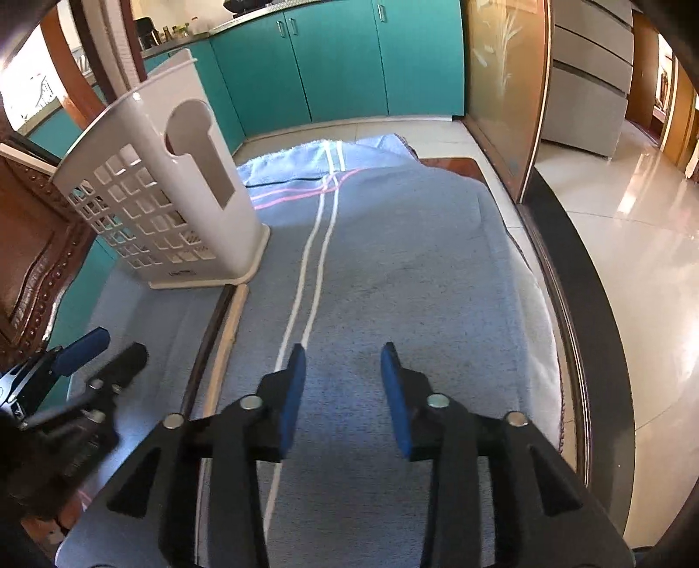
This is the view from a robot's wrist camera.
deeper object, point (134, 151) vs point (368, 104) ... point (368, 104)
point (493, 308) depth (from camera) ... 13.2 centimeters
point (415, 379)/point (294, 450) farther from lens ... point (294, 450)
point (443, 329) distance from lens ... 13.4 centimeters
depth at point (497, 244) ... 14.8 centimeters
